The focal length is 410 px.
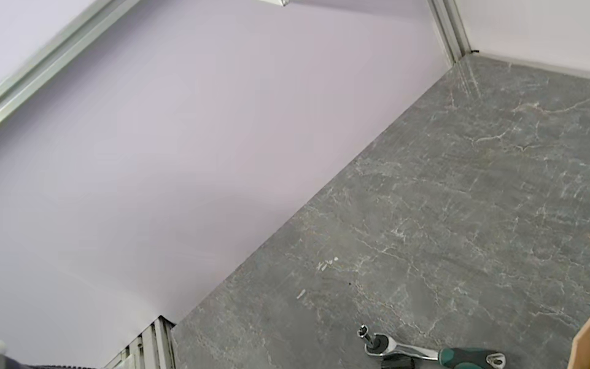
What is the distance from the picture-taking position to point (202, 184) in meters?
0.700

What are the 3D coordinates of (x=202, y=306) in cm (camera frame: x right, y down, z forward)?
(-15.4, 19.8, 71.5)

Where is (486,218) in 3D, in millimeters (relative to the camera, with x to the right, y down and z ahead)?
(235, 39, 481)

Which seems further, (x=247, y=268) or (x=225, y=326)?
(x=247, y=268)

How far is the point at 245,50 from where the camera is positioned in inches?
26.06

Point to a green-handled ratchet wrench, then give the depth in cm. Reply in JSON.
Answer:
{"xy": [440, 353], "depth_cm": 38.8}

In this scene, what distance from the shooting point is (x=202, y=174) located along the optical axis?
0.694 meters

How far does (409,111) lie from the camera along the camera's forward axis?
73.3 centimetres

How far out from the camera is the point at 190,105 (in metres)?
0.660

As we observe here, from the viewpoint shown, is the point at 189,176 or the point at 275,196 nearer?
the point at 189,176

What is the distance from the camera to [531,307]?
1.233 feet

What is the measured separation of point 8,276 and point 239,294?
33.6cm

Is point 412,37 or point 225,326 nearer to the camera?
point 225,326

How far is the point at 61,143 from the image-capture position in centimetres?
62.3

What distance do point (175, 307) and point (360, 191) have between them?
0.385m

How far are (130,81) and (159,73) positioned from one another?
4.0 cm

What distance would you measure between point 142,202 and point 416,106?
1.577 feet

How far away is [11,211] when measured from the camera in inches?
24.79
